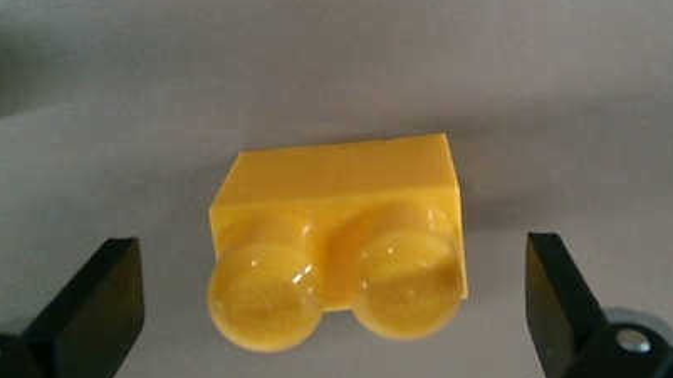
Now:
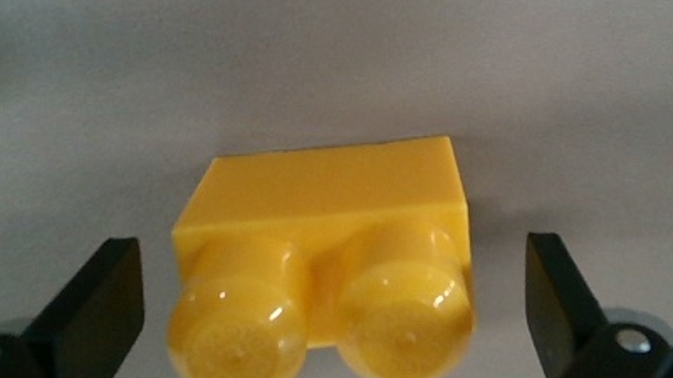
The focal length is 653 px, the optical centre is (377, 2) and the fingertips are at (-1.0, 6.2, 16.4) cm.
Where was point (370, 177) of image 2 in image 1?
[376, 166]
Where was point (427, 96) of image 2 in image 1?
[426, 97]
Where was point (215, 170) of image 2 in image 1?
[242, 161]
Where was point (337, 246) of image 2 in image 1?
[349, 222]
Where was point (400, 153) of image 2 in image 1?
[402, 147]
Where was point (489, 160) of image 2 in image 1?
[481, 153]
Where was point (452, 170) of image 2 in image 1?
[447, 160]
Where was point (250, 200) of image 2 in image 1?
[274, 185]
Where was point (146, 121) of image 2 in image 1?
[182, 119]
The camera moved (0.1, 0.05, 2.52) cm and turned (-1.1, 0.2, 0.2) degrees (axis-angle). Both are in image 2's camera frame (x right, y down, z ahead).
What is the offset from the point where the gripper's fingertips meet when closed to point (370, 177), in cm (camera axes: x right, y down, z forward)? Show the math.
Same point in image 1: (376, 166)
Lens distortion: small
With the camera's turn undone = (376, 166) rotated by (1.1, -0.2, -0.2) degrees = (374, 153)
Disparity in y = 153 − 177 = -24 px
Pixels from centre = 153 − 2 = 151 px
Depth = (focal length × move down − pixels from centre × move ahead) ÷ disparity = (653 × 0.05 − 151 × 2.52) ÷ (-24) = (32.65 − 380.52) ÷ (-24) = -347.87 ÷ (-24) = 14.5 cm
Right of the camera = (x − centre x) × depth ÷ focal length = (370 − 377) × 14.5 ÷ 653 = -0.2 cm
Down from the camera = (y − centre y) × depth ÷ focal length = (177 − 2) × 14.5 ÷ 653 = 3.9 cm
From the fingertips = (right, down, depth) − fingertips = (-0.2, 3.9, 14.5) − (-1.0, 6.2, 16.4) = (0.8, -2.3, -1.9) cm
Between the fingers? no
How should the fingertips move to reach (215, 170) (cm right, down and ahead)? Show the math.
Same point in image 1: (242, 161)
Lens distortion: small
With the camera's turn undone = (242, 161) rotated by (1.1, -0.2, -0.2) degrees = (241, 148)
Disparity in x = 241 − 215 = 26 px
Pixels from centre = 241 − 377 = -136 px
Depth = (focal length × move right − pixels from centre × move ahead) ÷ disparity = (653 × 0.1 − (-136) × 2.52) ÷ 26 = (65.3 − (-342.72)) ÷ 26 = 408.02 ÷ 26 = 15.7 cm
Right of the camera = (x − centre x) × depth ÷ focal length = (215 − 377) × 15.7 ÷ 653 = -3.9 cm
Down from the camera = (y − centre y) × depth ÷ focal length = (170 − 2) × 15.7 ÷ 653 = 4.0 cm
From the fingertips = (right, down, depth) − fingertips = (-3.9, 4.0, 15.7) − (-1.0, 6.2, 16.4) = (-2.9, -2.2, -0.7) cm
Between the fingers? no
